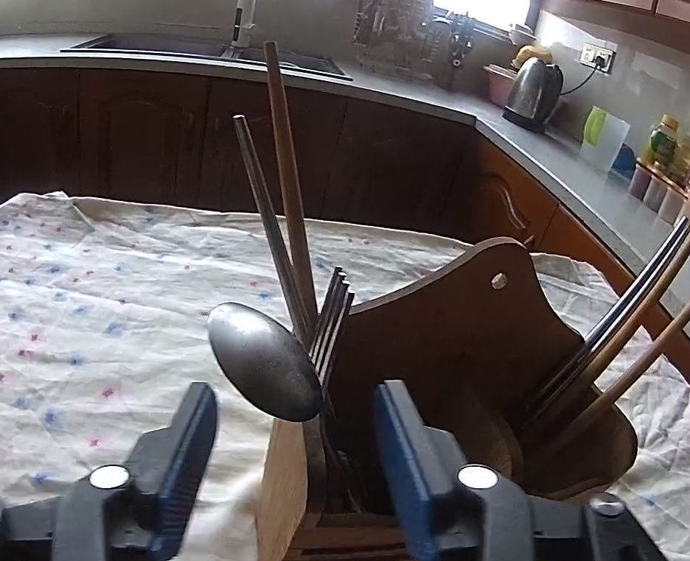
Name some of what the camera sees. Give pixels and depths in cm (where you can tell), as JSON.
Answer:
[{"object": "wooden holder", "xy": [292, 501]}, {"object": "tabletop", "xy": [19, 354], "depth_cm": 26.4}]

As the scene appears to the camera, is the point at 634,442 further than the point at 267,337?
Yes

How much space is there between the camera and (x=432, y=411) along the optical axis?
0.186m

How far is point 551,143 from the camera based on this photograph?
1.173m

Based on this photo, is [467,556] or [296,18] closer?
[467,556]

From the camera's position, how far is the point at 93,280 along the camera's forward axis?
1.149 feet

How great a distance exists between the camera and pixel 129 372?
28.6 cm

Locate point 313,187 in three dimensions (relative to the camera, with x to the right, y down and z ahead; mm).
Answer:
(-87, -258, 1241)

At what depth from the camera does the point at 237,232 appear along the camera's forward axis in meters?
0.452

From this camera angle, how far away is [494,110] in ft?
4.462

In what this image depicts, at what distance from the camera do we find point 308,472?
12.4 centimetres

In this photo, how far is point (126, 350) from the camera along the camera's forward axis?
300 millimetres

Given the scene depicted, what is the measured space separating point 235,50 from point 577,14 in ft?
4.237

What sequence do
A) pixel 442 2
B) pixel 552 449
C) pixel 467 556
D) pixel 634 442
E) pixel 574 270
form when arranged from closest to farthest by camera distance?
pixel 467 556 < pixel 634 442 < pixel 552 449 < pixel 574 270 < pixel 442 2

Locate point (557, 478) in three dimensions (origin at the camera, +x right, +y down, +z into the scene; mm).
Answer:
(103, 92, 184)

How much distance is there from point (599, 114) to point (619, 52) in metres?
0.475

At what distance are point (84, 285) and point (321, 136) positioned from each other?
90.9 centimetres

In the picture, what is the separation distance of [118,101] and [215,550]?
111.5 centimetres
